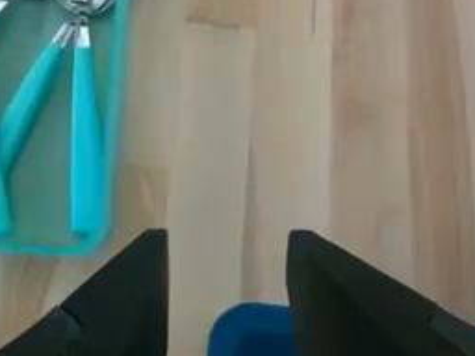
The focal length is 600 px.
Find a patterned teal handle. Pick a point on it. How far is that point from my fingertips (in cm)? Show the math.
Where the fingertips would meet: pixel (229, 255), depth ≈ 11.0 cm
Patterned teal handle: pixel (84, 108), depth ≈ 34.1 cm
Ahead = object depth - fingertip depth = 34.1 - 11.0 = 23.1 cm
Right of the fingertips ≈ -6.1 cm
Down from the fingertips ≈ -4.3 cm
Straight-line distance = sqrt(ahead^2 + right^2 + down^2) = sqrt(23.1^2 + (-6.1)^2 + (-4.3)^2) = 24.3 cm
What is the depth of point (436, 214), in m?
0.32
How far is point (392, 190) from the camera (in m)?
0.33
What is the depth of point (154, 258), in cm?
9.2
